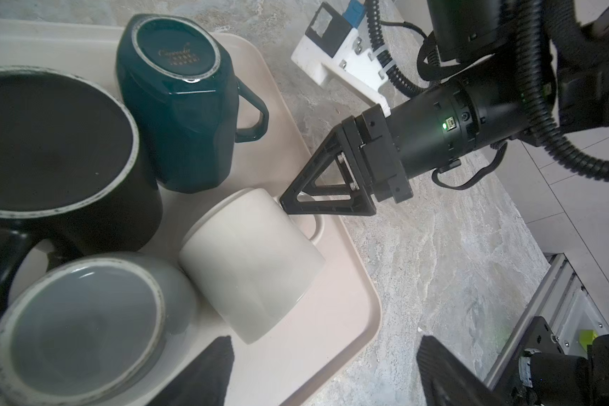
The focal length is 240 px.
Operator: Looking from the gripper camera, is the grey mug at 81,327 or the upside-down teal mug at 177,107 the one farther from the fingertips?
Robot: the upside-down teal mug
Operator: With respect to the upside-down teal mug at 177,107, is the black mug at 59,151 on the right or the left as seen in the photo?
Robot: left
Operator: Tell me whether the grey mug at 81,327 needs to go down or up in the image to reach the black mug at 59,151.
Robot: up
